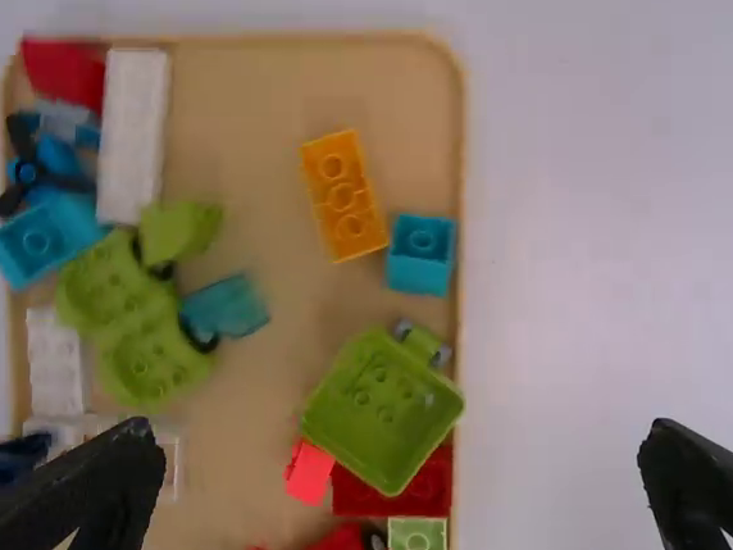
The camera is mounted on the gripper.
Could you estimate how far the white block located at (130, 131) is from the fingertips of the gripper? (in cm) No need to be exact.

26 cm

Which of the green tub located at (383, 412) and the pale green block located at (418, 544) sits nearer to my fingertips?

The green tub

Would you say the teal block located at (420, 257) is less than 12 cm from the gripper's fingertips?

No

Please say whether the orange block located at (345, 196) lies to the right of the robot's hand.

No

What's the approach-axis offset to the orange block located at (345, 196) from the fingertips? (in cm) No need to be exact.

19 cm

